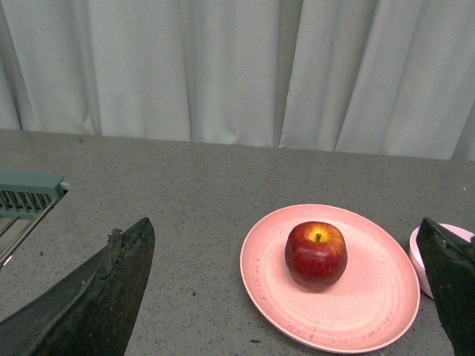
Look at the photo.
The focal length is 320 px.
- Seen from my wrist camera, is the apple above or below my line, and how far?
[A] 19.6 cm down [B] 19.6 cm up
- A
- how much do i slide the jaws over and up or down so they're lined up on the plate at (369, 308)
[A] 13.1 cm to the right and 27.0 cm down [B] 13.1 cm to the left and 27.0 cm up [C] 13.1 cm to the right and 27.0 cm up [D] 13.1 cm to the left and 27.0 cm down
- A
- How far forward, along the gripper's axis, is the apple from the tips of the jaws?
[A] 13.1 cm [B] 18.8 cm [C] 27.1 cm [D] 39.0 cm
- B
- From the jaws, how far left or right is the apple?
[A] 6.2 cm to the left [B] 6.2 cm to the right
- B
- What's the depth of the plate at (369, 308) in this frame?
[A] 38.2 cm [B] 27.3 cm
- A
